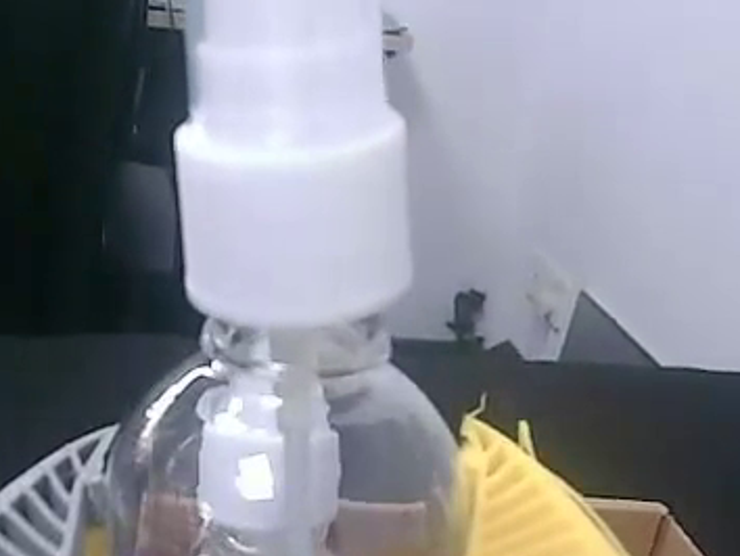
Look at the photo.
What is the distance between the camera and point <176, 427>? Its depth is about 10.2 centimeters.
please estimate depth for point <665, 28> Roughly 115.3 centimeters.
Tell me: point <511, 118> or point <615, 337>, which is nearer the camera? Point <615, 337> is closest.
